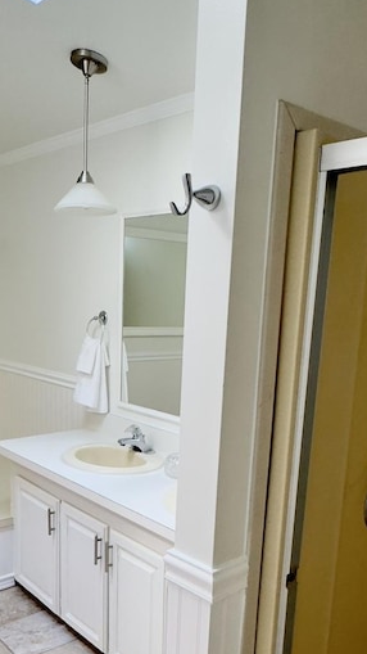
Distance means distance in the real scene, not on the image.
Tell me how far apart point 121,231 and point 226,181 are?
1.63m

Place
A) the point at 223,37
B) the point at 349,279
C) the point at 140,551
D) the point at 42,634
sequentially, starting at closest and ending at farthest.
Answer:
1. the point at 223,37
2. the point at 349,279
3. the point at 140,551
4. the point at 42,634

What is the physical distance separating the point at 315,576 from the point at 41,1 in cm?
193

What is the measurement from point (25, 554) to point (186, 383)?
74.1 inches

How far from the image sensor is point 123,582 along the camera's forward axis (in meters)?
1.91

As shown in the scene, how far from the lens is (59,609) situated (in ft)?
7.44

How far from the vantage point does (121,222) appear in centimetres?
262

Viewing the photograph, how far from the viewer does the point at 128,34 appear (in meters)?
2.05

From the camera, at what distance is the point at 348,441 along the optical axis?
1.31 metres

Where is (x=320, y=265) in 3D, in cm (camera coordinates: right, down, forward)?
(27, -11, 113)

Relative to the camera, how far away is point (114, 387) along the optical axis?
104 inches

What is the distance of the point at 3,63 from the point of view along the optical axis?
7.98 feet

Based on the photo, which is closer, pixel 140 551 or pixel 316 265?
pixel 316 265

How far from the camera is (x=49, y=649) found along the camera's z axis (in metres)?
2.16

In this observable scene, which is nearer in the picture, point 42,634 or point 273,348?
point 273,348

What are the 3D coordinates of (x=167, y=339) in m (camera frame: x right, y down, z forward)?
(-0.07, 0.08, 2.44)

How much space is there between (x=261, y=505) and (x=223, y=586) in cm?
18

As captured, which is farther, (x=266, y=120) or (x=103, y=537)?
(x=103, y=537)

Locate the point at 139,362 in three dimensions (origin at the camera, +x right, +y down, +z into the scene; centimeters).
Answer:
(-21, 19, 256)

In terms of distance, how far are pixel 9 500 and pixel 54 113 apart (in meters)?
1.90

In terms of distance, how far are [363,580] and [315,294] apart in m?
0.86

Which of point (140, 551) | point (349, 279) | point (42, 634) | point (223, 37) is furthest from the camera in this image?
point (42, 634)

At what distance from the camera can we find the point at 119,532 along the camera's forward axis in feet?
6.30
